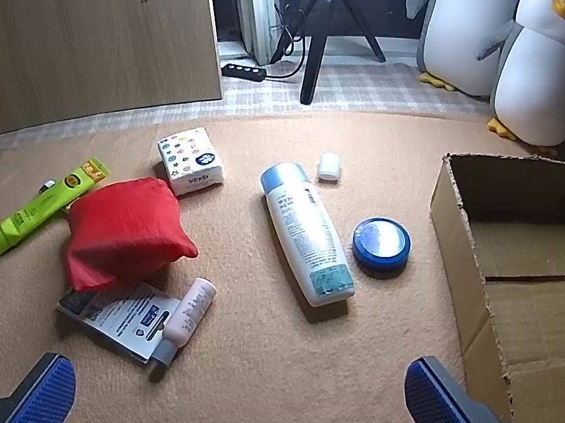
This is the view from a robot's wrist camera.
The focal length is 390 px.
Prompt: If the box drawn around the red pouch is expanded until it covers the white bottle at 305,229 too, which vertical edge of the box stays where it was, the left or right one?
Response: left

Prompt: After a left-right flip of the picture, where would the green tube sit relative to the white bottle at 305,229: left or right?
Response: right

